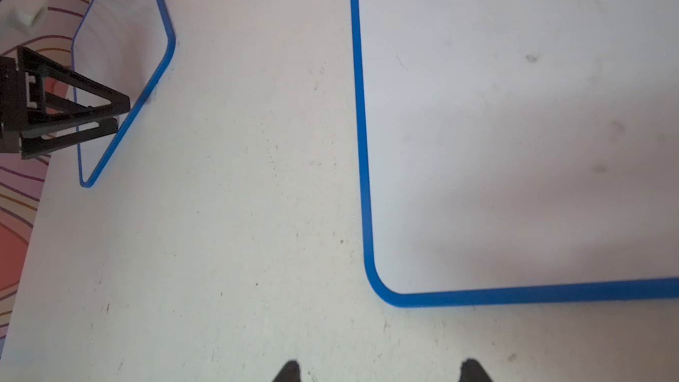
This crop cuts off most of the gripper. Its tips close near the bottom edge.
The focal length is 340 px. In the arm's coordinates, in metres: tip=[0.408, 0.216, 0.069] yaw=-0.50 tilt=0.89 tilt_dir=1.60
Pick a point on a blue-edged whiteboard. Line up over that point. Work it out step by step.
Blue-edged whiteboard: pixel (619, 49)
Spot straight below the gripper: (459, 348)
Error right in the picture ≈ 0.071 m
Error up in the picture ≈ 0.107 m
Picture right, in the arm's axes = (cos(yaw), sin(yaw)) = (cos(-0.50), sin(-0.50)) = (0.878, -0.479)
Picture up, in the arm's axes = (-sin(yaw), cos(yaw)) = (0.479, 0.878)
Move = error right · picture right + error up · picture up = 0.071 · (0.878, -0.479) + 0.107 · (0.479, 0.878) = (0.114, 0.060) m
New position = tip + move = (0.408, 0.216) + (0.114, 0.060) = (0.522, 0.276) m
Length of the move = √(0.114² + 0.060²) = 0.129 m
Lined up before moving (within 0.02 m)? 0.129 ≥ 0.02, so no
